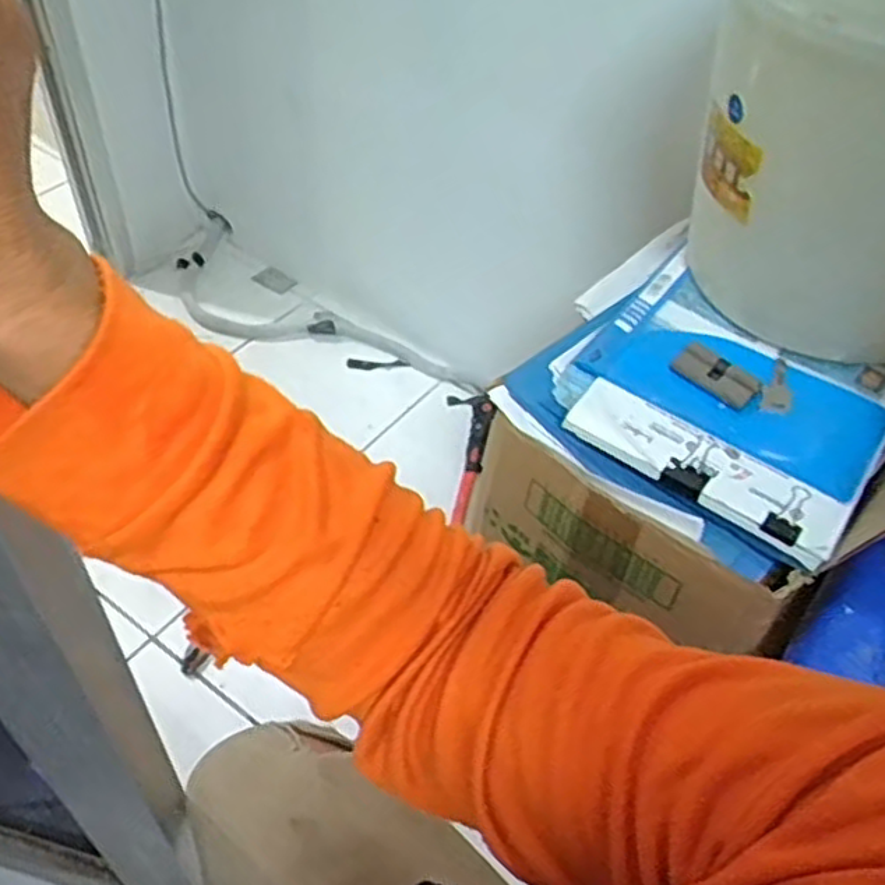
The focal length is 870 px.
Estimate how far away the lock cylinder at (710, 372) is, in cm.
69.6
